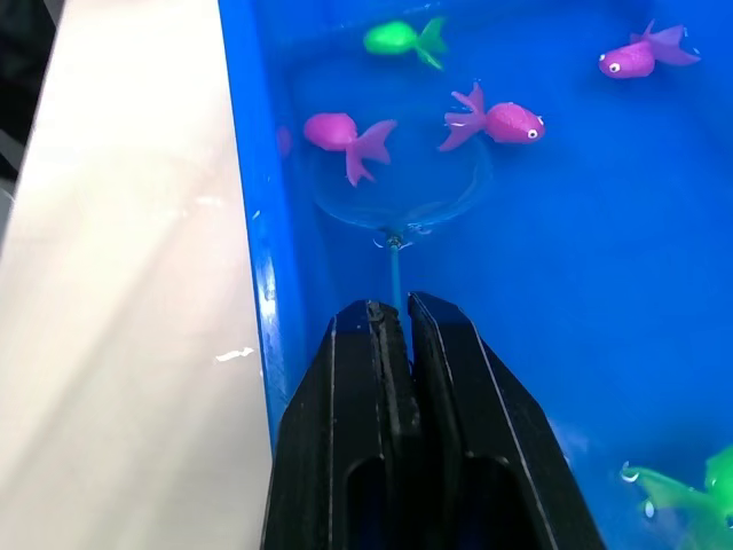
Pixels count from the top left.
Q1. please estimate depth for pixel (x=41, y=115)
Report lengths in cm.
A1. Approximately 26.5 cm.

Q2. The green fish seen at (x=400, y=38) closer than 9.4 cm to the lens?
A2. no

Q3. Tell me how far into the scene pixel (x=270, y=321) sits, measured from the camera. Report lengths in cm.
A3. Depth: 9.2 cm.

